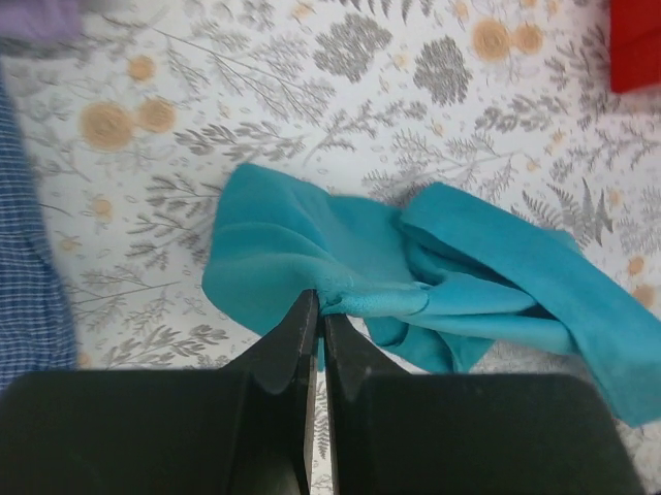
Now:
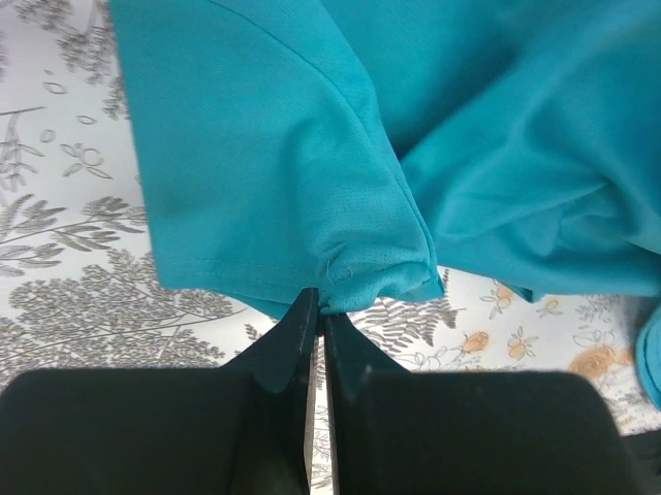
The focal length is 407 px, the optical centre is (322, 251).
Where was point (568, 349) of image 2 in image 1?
hidden
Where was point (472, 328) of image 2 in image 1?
hidden
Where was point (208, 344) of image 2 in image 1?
hidden
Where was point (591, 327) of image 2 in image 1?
hidden
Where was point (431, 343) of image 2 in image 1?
hidden
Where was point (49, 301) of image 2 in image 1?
hidden
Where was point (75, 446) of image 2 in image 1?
on the gripper
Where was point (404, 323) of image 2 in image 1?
hidden
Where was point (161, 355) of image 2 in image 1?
hidden
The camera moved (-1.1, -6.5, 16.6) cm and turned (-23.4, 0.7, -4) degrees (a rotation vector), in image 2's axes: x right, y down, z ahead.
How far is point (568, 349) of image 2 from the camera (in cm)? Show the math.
In image 1: hidden, so can't triangulate
Depth by eye ≈ 30.3 cm
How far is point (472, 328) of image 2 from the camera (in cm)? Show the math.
In image 1: hidden, so can't triangulate
Depth by eye ≈ 27.3 cm
